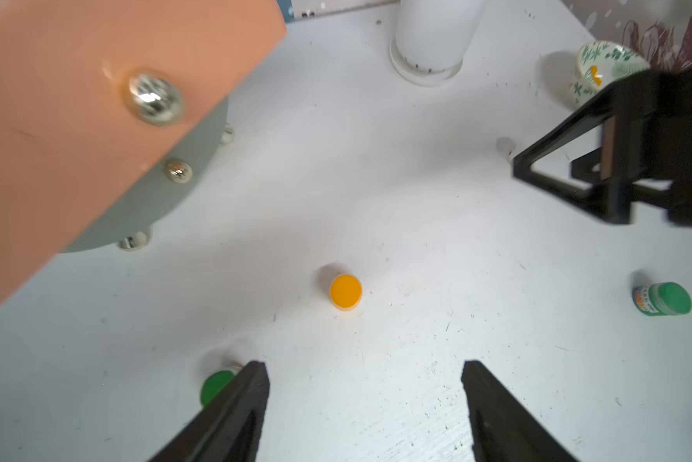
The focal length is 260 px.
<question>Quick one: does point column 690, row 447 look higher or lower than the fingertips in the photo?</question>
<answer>lower</answer>
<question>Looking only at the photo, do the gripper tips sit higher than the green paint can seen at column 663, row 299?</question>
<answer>no</answer>
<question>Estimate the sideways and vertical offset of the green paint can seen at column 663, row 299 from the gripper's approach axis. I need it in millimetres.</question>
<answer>332 right, 115 down</answer>
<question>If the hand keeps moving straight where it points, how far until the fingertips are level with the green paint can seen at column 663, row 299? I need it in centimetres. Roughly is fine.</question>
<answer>16</answer>
